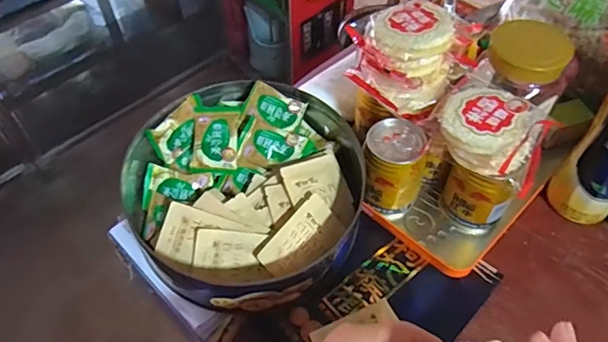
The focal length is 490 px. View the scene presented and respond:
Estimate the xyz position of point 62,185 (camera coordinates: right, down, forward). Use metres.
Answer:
(-0.764, 0.046, 1.554)

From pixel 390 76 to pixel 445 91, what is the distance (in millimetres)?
61

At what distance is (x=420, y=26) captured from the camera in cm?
43.4

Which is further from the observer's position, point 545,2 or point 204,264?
point 545,2

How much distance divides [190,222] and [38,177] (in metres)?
1.260

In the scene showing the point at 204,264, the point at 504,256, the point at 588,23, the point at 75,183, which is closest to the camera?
the point at 204,264

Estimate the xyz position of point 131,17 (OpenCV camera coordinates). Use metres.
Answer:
(-0.591, -0.524, 1.683)

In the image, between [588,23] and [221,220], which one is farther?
[588,23]

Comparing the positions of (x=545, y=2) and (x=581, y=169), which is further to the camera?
(x=545, y=2)

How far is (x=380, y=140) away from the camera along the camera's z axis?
468 millimetres

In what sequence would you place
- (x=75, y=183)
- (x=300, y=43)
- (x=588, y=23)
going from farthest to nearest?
(x=75, y=183) > (x=300, y=43) > (x=588, y=23)

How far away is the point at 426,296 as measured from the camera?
456 mm

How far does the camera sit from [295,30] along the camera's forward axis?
137.7 cm

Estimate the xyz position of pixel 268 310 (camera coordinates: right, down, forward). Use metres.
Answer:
(-0.032, 0.125, 0.441)

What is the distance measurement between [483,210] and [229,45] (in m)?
1.332

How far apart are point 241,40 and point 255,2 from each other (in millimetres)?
160

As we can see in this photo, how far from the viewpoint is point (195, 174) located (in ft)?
1.602

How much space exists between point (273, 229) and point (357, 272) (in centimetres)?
9.2

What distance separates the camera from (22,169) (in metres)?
1.436

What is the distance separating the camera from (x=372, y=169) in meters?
0.470

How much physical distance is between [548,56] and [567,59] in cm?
1.5

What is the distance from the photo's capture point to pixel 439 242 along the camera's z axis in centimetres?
50.1

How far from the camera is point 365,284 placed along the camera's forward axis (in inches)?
18.14
